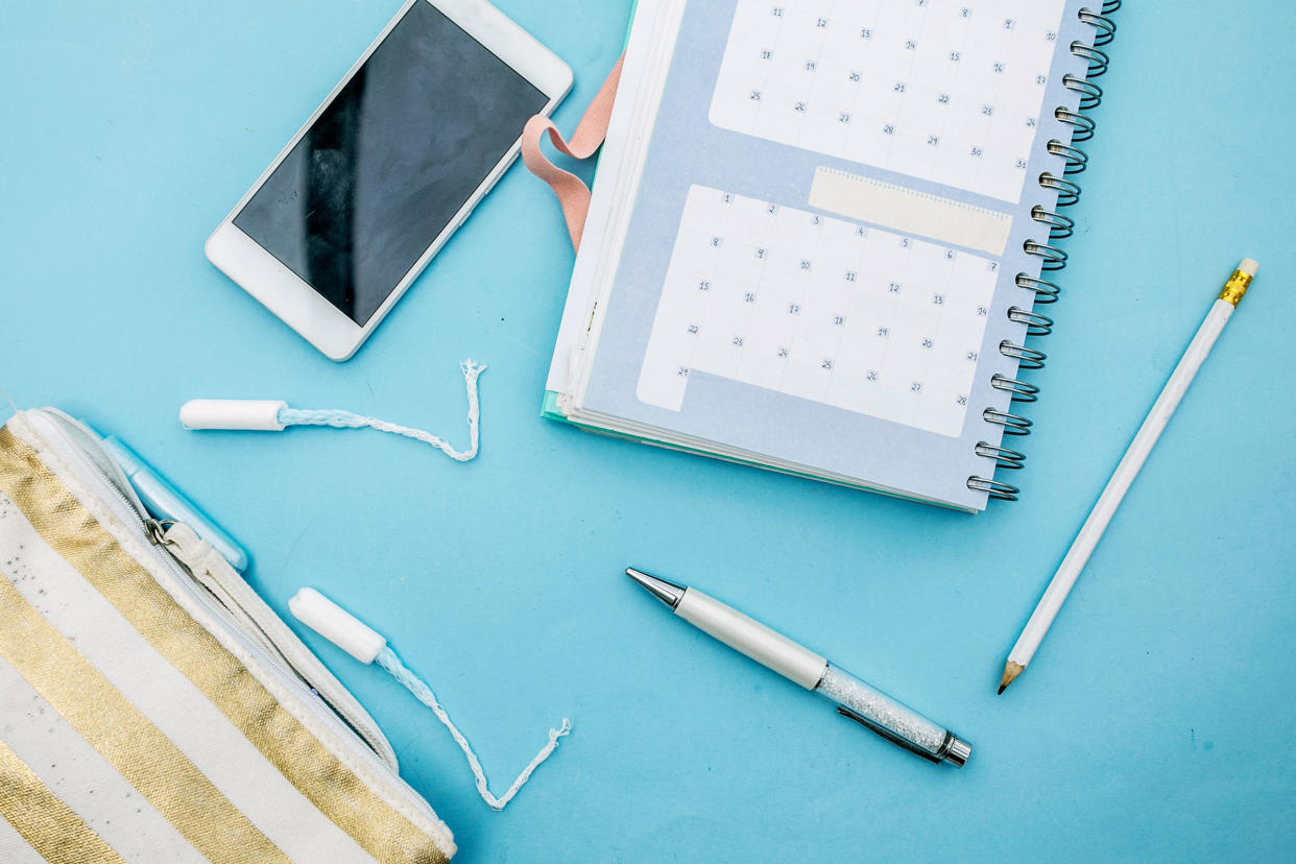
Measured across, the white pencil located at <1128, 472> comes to 0.8 cm.
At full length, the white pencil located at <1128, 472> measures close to 19.0 cm.
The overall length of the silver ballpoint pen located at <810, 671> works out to 14.4 cm.
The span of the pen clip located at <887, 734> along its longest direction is 4.3 cm.
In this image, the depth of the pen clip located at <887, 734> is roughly 37.7 cm.
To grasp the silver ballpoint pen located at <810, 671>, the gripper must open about 1.2 cm.
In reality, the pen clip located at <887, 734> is 0.3 cm wide.
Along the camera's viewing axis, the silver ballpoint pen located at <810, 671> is 37.2 cm out.
